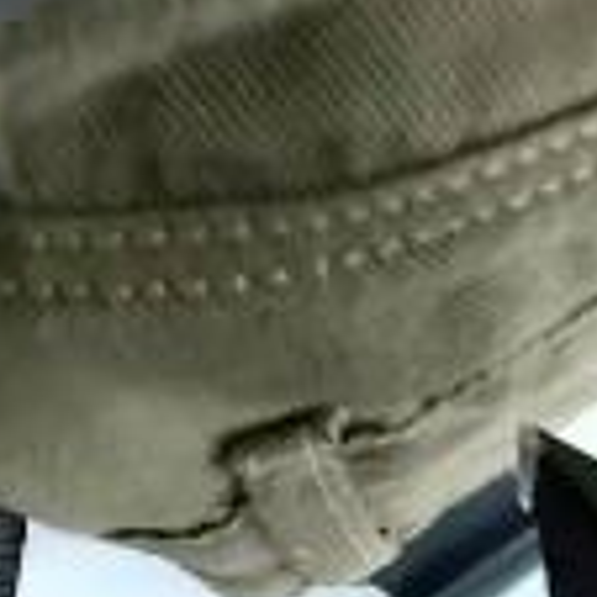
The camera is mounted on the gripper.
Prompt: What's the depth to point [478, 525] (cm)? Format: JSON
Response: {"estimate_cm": 29.6}

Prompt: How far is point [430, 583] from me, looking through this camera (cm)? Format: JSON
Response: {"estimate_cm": 29.5}

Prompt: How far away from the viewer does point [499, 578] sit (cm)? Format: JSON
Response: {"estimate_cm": 32.2}

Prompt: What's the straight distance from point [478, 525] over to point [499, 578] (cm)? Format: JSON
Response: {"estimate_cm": 3.3}

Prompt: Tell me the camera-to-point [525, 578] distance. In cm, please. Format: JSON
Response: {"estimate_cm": 33.4}

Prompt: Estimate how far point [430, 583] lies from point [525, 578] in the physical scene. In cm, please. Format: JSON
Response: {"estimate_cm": 4.9}

